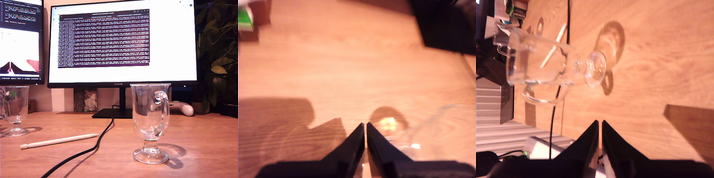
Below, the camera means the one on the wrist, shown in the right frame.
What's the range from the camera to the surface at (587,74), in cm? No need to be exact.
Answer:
27 cm
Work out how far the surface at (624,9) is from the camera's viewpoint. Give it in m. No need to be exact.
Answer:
0.21 m
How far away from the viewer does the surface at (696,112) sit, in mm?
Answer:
136 mm
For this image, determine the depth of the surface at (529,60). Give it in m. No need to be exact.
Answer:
0.17 m
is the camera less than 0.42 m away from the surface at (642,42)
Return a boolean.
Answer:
true
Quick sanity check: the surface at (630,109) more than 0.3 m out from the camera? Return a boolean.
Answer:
false
